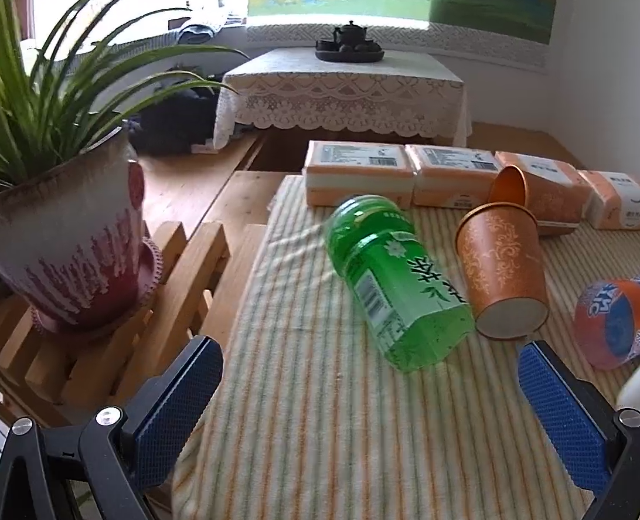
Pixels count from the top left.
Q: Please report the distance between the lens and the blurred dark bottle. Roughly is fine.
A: I don't see a blurred dark bottle.
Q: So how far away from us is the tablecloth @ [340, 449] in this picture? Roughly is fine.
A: 18 centimetres
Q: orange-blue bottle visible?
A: yes
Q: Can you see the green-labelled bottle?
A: yes
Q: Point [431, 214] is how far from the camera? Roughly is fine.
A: 37 centimetres
